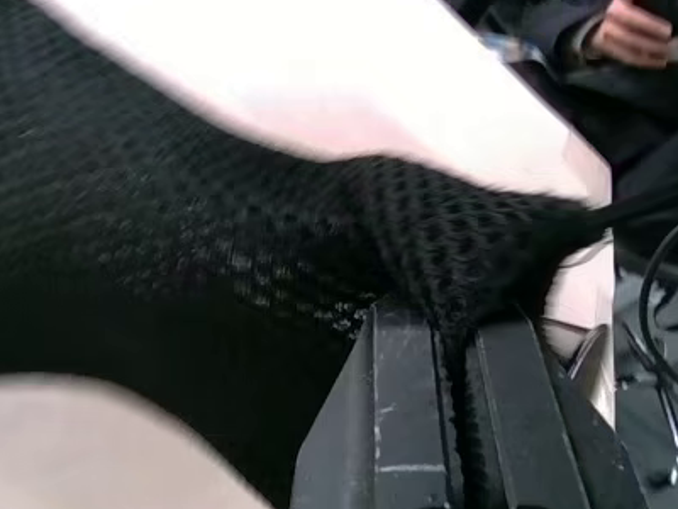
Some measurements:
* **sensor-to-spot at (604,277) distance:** 50.1 cm
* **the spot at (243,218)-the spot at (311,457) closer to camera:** the spot at (311,457)
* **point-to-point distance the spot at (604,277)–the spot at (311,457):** 48.4 cm
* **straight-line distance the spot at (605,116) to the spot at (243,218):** 90.5 cm
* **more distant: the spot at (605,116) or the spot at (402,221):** the spot at (605,116)
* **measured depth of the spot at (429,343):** 7.2 cm
